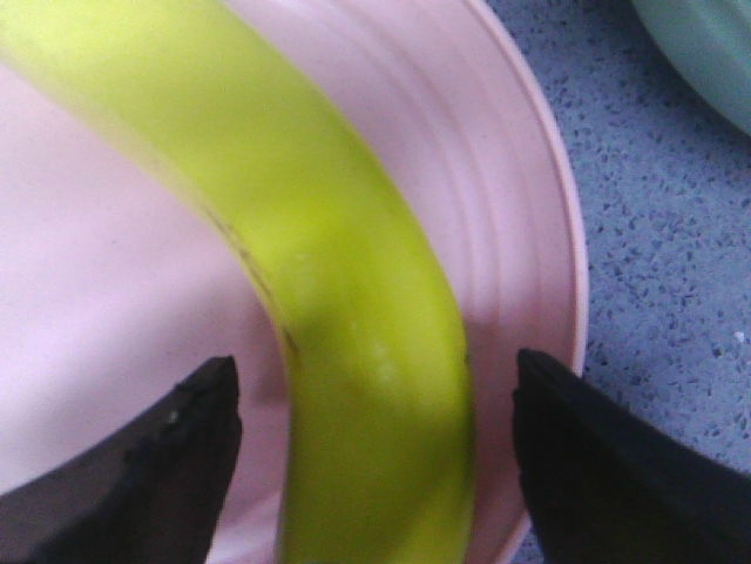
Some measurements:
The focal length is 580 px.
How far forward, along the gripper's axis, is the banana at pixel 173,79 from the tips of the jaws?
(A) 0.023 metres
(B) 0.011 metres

(B) 0.011 metres

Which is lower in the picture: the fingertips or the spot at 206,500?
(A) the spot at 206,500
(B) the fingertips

(A) the spot at 206,500

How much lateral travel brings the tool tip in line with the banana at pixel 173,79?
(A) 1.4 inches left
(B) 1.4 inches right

(A) 1.4 inches left

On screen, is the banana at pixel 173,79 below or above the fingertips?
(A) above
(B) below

(A) above

